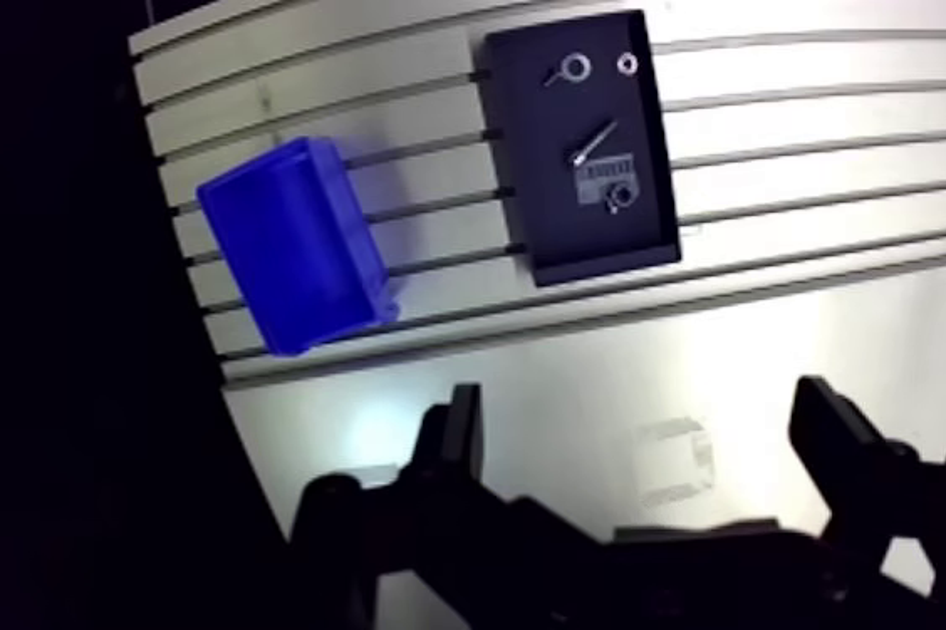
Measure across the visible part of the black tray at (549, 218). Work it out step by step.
Real size ≈ 14.0 cm
Edge pixels: (497, 163), (665, 134)
Size in the image = √((665 − 497)² + (163 − 134)²) = 170 px
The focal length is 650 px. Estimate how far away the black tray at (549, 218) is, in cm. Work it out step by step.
Depth = focal length × real size / size in the image = 650 × 14.0 / 170 = 53.5 cm
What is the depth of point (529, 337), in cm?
57.0
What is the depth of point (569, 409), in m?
0.593
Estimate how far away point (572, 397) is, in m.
0.588
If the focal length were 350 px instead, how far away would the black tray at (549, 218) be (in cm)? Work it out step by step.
Depth = focal length × real size / size in the image = 350 × 14.0 / 170 = 28.8 cm
